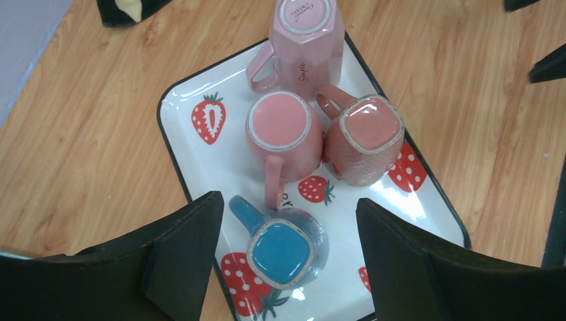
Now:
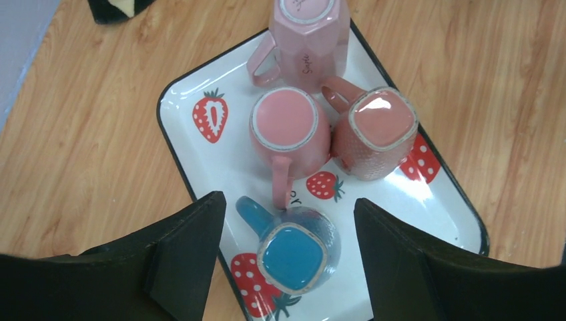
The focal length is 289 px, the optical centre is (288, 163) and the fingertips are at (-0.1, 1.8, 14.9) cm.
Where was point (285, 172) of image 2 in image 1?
[277, 172]
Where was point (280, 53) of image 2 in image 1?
[278, 62]
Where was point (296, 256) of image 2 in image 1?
[284, 251]
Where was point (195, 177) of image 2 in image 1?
[191, 177]
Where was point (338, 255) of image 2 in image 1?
[326, 256]
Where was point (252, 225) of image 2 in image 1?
[244, 222]
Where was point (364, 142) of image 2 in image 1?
[353, 145]
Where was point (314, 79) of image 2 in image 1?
[310, 88]
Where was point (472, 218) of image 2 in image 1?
[456, 226]
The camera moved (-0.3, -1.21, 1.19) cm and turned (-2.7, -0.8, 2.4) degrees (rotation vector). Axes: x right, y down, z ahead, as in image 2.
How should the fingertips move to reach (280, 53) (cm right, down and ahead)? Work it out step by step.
Match in image 1: (278, 62)
Lens distortion: small
With the camera's turn undone = (278, 62) rotated by (2.7, 0.8, -2.4) degrees = (277, 47)
Disparity in y = 47 - 53 = -6 px, too small to triangulate
Depth by eye ≈ 28.3 cm
Right of the camera = (x - centre x) × depth / focal length = (280 - 288) × 28.3 / 289 = -0.8 cm
Down from the camera = (y - centre y) × depth / focal length = (53 - 163) × 28.3 / 289 = -10.8 cm
From the fingertips = (right, down, depth) - fingertips = (-0.8, -10.8, 28.3) - (-0.1, 1.8, 14.9) = (-0.7, -12.6, 13.4) cm
If I closed now, would that point be between the fingertips? no
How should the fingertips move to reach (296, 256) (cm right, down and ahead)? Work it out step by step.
Match in image 1: (284, 251)
Lens distortion: small
With the camera's turn undone = (284, 251) rotated by (2.7, 0.8, -2.4) degrees = (291, 236)
Disparity in y = 236 - 256 = -20 px
Pixels from centre = 236 - 163 = 73 px
Depth = (focal length × move down - pixels from centre × move ahead) / disparity = (289 × (-1.21) - 73 × 1.19) / (-20) = (-349.69 - 86.87) / (-20) = -436.56 / (-20) = 21.8 cm
Right of the camera = (x - centre x) × depth / focal length = (296 - 288) × 21.8 / 289 = 0.6 cm
Down from the camera = (y - centre y) × depth / focal length = (256 - 163) × 21.8 / 289 = 7.0 cm
From the fingertips = (right, down, depth) - fingertips = (0.6, 7.0, 21.8) - (-0.1, 1.8, 14.9) = (0.7, 5.2, 6.9) cm
If I closed now, would that point be between the fingertips? no
